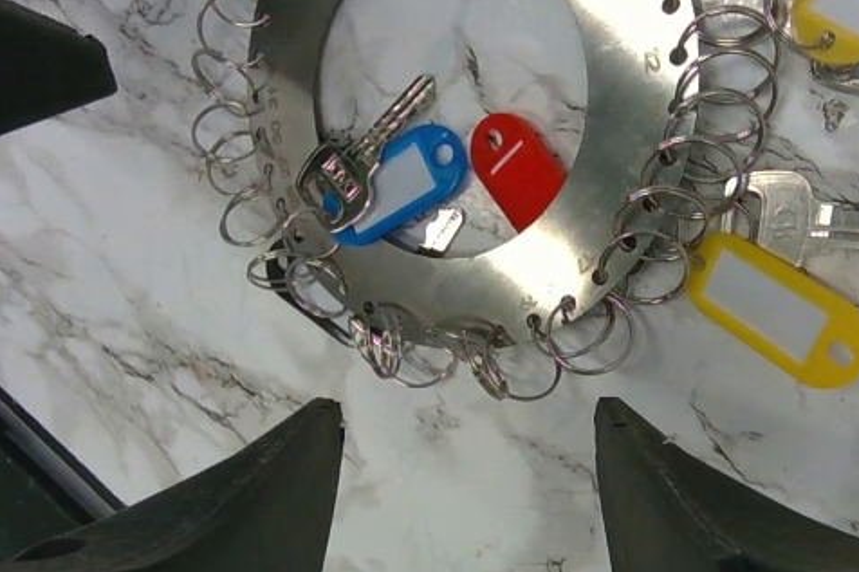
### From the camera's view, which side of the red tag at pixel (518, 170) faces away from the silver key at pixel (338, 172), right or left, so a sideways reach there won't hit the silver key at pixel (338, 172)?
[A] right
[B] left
A

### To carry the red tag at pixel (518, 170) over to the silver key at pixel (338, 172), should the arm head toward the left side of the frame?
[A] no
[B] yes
B

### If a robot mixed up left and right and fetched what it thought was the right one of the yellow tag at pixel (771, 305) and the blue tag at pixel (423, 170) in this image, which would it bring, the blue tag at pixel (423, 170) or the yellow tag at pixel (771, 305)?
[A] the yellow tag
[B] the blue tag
B

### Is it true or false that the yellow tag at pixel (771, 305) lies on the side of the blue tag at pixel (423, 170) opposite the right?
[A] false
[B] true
A

